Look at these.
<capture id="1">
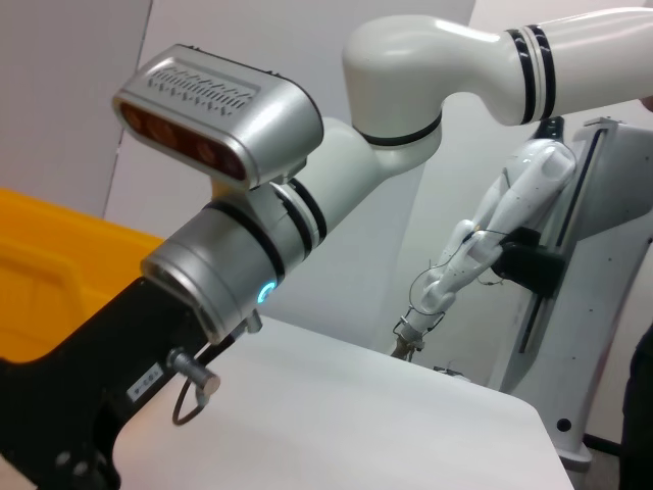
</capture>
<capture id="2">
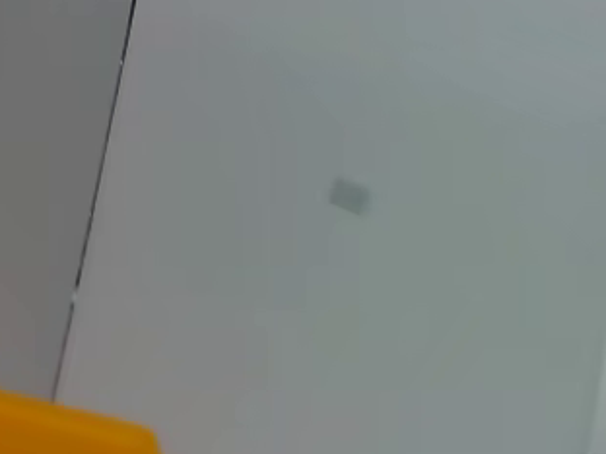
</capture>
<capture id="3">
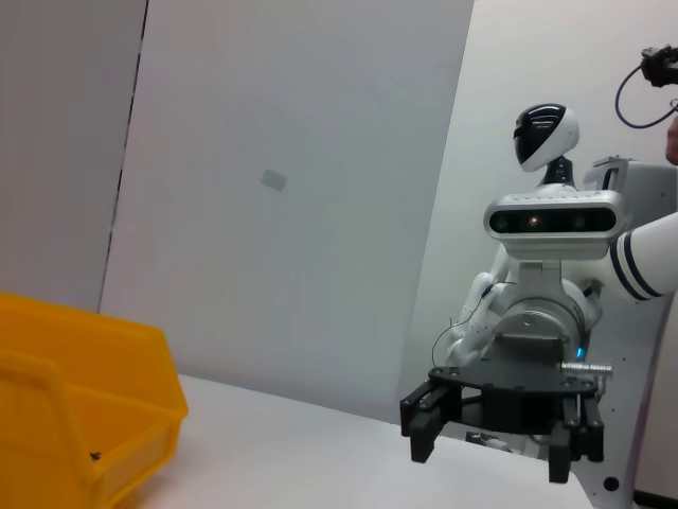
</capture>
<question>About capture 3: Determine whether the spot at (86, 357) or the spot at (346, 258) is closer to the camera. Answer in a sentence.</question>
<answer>The nearer one is the spot at (86, 357).</answer>
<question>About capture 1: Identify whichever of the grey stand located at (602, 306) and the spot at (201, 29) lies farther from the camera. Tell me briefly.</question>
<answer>the grey stand located at (602, 306)</answer>
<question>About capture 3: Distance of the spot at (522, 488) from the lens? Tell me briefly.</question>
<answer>Looks like 0.640m.</answer>
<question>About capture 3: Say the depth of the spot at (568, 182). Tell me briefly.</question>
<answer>1.920m.</answer>
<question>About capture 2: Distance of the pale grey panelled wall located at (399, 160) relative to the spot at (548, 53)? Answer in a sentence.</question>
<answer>They're about 0.130m apart.</answer>
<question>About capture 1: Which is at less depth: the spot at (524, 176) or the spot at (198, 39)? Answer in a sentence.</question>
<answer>The spot at (198, 39) is closer.</answer>
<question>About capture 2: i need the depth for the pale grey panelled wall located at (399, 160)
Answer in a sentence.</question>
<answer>I'd estimate 0.860m.</answer>
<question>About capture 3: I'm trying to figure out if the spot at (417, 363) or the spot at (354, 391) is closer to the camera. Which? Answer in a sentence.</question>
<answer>The spot at (354, 391) is the nearer one.</answer>
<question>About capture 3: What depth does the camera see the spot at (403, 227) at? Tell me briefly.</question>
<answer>About 0.795m from the camera.</answer>
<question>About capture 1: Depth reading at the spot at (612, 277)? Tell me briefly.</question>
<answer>Somewhere near 1.840m.</answer>
